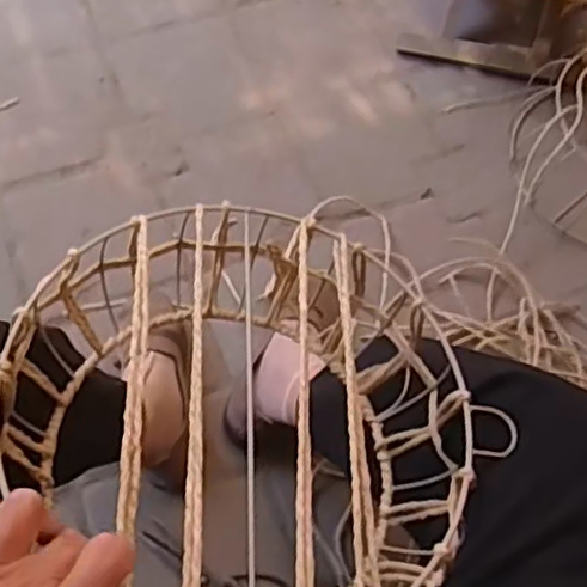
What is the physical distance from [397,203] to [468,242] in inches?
4.42

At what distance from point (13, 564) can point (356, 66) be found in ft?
3.214

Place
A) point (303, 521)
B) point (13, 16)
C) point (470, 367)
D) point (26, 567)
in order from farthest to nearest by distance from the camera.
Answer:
1. point (13, 16)
2. point (470, 367)
3. point (303, 521)
4. point (26, 567)

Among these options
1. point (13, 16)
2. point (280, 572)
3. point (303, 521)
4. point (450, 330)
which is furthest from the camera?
point (13, 16)

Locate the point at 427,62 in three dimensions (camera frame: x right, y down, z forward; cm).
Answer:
(20.7, -36.0, 118.7)

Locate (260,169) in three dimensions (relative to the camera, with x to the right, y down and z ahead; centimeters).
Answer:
(-4.8, -17.5, 105.9)

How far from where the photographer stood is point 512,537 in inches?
16.80

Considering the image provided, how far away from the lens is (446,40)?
1.177 metres

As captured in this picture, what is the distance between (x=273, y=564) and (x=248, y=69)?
70.4cm

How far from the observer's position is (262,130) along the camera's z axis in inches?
42.82

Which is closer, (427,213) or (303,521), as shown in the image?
(303,521)

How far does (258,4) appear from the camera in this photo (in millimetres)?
1199

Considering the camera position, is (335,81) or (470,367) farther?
(335,81)

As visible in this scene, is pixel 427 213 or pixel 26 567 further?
pixel 427 213

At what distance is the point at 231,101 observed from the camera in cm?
111.1

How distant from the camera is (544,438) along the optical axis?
46.6 centimetres

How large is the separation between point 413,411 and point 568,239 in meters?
0.586

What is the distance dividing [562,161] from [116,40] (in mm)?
672

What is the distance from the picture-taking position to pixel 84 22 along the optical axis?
115.0 cm

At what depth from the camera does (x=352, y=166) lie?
107.7 centimetres

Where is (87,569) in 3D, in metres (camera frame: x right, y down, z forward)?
(-0.090, 0.121, 0.332)

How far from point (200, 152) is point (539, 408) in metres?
0.707

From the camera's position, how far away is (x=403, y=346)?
0.589 meters
